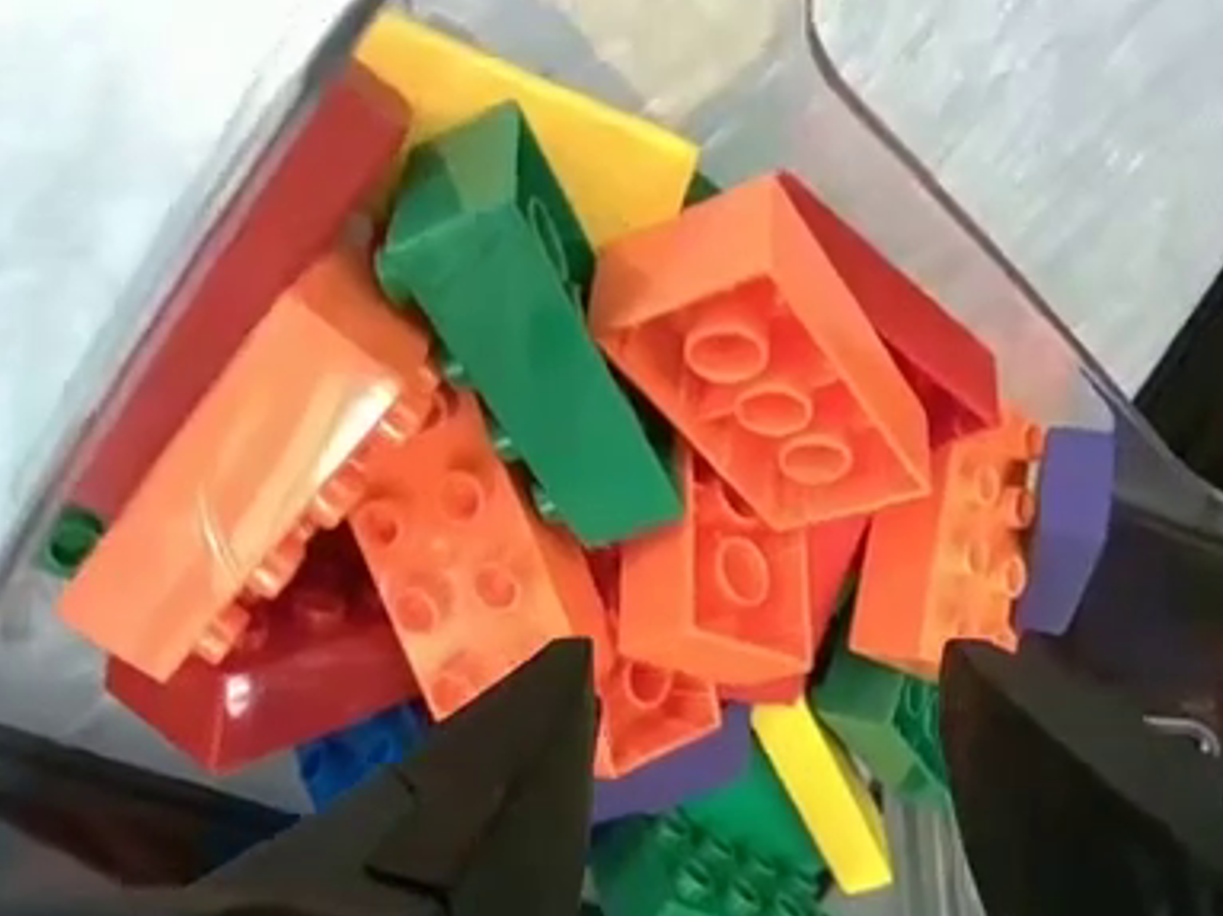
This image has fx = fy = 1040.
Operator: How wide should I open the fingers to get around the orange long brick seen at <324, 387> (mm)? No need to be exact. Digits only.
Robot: 24
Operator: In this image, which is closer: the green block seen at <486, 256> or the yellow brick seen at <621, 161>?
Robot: green block
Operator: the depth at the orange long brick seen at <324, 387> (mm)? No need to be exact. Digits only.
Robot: 137
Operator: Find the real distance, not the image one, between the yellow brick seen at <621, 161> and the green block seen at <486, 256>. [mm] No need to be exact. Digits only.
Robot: 42
